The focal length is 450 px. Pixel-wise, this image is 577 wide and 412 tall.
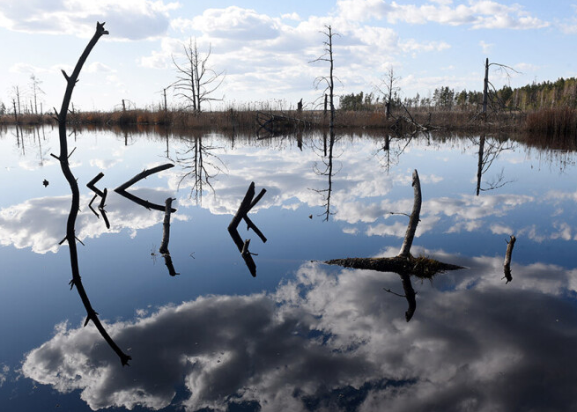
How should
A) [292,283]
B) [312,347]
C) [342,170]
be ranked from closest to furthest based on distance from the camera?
[312,347] → [292,283] → [342,170]

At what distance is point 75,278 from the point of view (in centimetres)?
599

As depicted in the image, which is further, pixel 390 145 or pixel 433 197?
pixel 390 145

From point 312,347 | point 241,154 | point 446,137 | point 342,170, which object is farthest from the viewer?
point 446,137

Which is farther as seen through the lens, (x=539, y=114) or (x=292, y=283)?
(x=539, y=114)

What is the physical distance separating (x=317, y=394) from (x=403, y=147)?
21797 millimetres

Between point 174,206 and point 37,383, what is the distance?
273 inches

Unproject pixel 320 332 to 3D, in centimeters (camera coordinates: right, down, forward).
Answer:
(33, 132, 467)

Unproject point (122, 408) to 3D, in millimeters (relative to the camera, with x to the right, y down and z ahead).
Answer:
(-1302, 1596, 3528)

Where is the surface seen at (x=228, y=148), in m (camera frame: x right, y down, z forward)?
(-3.02, -2.91, 22.61)

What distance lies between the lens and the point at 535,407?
3508 mm

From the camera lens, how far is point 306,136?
32.1 m

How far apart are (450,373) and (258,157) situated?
635 inches

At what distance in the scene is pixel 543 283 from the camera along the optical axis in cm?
605

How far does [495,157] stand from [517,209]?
977 centimetres

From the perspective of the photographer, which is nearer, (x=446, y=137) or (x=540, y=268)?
(x=540, y=268)

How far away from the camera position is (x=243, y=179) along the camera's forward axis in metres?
14.0

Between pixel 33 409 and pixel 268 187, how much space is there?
30.9ft

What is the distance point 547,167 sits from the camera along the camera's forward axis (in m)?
16.0

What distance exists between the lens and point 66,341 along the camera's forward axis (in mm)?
4558

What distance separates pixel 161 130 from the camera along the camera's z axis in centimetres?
3647

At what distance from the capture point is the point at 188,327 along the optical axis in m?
4.79

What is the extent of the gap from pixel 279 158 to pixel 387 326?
14.9 metres
